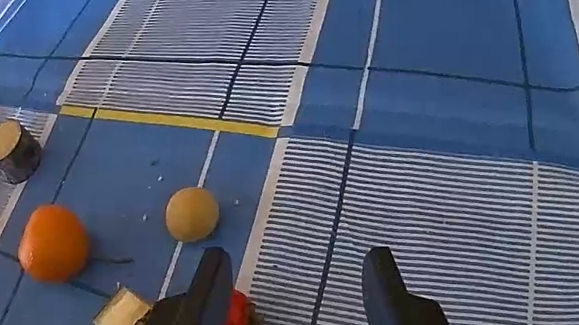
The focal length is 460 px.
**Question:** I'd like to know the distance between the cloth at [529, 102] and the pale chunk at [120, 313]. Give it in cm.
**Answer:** 22.8 cm

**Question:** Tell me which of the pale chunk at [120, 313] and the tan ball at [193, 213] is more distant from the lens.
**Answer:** the tan ball

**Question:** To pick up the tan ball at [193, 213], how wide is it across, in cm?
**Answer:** 2.7 cm

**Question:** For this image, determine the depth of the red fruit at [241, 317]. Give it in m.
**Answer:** 0.175 m

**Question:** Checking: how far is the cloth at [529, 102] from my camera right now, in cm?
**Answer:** 22.5 cm

